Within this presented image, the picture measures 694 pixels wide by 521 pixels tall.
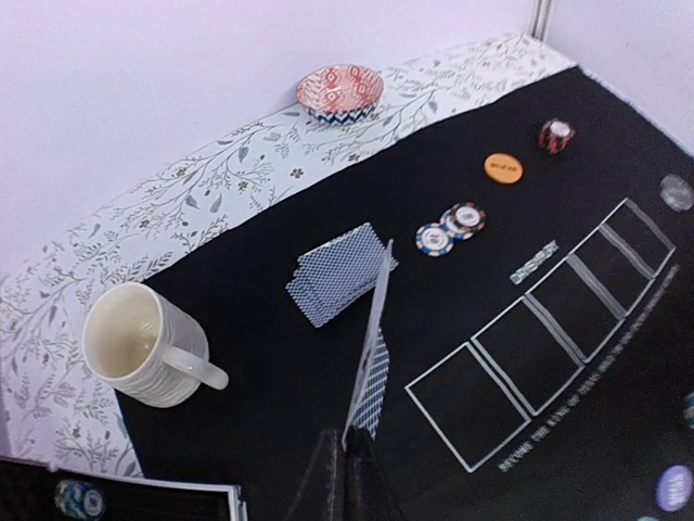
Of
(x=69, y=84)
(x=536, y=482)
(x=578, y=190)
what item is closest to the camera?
(x=536, y=482)

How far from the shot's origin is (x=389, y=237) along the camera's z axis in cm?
38.6

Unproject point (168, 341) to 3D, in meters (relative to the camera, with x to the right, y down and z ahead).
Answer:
(-0.141, 0.068, 0.268)

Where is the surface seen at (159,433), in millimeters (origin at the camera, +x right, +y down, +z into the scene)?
(-176, 170, 296)

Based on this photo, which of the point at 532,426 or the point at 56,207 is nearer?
the point at 532,426

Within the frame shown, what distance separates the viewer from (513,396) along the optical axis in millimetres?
289

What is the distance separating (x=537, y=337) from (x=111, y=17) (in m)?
0.57

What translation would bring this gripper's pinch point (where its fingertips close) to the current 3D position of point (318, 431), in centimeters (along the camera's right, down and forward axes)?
(-2.3, 9.8, 19.9)

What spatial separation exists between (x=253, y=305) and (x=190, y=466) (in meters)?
0.17

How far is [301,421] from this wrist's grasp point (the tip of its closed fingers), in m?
0.23

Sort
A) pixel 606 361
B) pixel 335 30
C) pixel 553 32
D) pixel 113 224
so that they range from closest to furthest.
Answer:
pixel 606 361 < pixel 113 224 < pixel 335 30 < pixel 553 32

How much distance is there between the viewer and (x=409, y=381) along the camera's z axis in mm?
309

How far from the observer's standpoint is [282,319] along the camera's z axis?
1.146 ft

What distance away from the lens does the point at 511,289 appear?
34.3 centimetres

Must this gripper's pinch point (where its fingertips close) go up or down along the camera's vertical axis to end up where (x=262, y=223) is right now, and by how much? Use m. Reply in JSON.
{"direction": "up", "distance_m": 0.089}

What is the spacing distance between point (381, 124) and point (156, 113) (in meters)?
0.31

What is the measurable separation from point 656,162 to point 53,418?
0.89 meters

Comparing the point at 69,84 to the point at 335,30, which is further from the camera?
the point at 335,30

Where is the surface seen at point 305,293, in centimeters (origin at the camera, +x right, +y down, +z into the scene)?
(-3.8, 3.7, 35.9)

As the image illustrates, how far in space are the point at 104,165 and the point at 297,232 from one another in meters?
0.30

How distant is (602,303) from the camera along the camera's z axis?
32.1cm

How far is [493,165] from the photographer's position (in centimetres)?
42.7

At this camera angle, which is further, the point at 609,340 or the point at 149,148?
the point at 149,148

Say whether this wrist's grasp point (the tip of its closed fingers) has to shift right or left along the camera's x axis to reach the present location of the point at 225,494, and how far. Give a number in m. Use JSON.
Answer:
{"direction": "left", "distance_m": 0.095}

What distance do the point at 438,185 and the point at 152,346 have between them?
0.36 metres

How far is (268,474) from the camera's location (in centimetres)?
27.4

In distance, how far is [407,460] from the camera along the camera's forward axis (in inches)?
10.73
